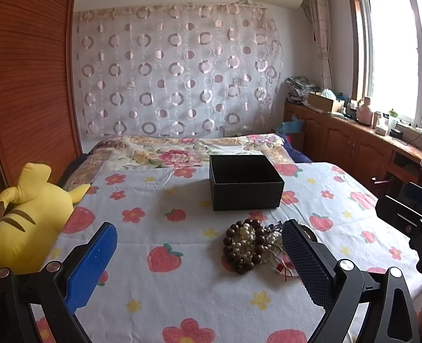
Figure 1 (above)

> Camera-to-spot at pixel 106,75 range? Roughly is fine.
The camera is separated from the spot at pixel 106,75 by 1.8 m.
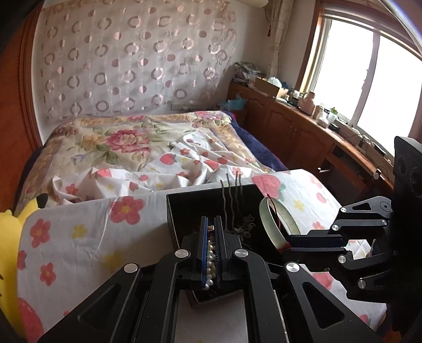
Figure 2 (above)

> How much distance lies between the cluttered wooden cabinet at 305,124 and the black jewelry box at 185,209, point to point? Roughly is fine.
The estimated distance from the black jewelry box at 185,209 to the cluttered wooden cabinet at 305,124 is 1.4 m.
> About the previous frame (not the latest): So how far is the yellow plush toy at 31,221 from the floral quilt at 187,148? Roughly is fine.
The estimated distance from the floral quilt at 187,148 to the yellow plush toy at 31,221 is 1.1 m.
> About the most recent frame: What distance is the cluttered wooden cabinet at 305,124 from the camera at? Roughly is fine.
Along the camera's viewing axis, the cluttered wooden cabinet at 305,124 is 1.2 m out.
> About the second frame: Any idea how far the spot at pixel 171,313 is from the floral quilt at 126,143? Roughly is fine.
As the crow flies, the spot at pixel 171,313 to the floral quilt at 126,143 is 0.9 m.
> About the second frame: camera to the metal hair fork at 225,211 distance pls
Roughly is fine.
In camera coordinates, the metal hair fork at 225,211 has a depth of 0.2 m.
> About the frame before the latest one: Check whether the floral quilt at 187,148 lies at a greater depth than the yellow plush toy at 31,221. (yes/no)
Yes.
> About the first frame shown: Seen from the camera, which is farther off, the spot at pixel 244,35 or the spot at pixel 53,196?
Checking the spot at pixel 244,35 against the spot at pixel 53,196, the farther from the camera turns out to be the spot at pixel 244,35.
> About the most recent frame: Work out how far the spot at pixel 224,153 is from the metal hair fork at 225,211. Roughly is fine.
Going straight from the spot at pixel 224,153 to the metal hair fork at 225,211 covers 0.7 m.
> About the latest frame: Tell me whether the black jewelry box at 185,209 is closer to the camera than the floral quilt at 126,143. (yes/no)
Yes.
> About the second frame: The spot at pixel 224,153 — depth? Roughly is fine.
The spot at pixel 224,153 lies at roughly 0.8 m from the camera.
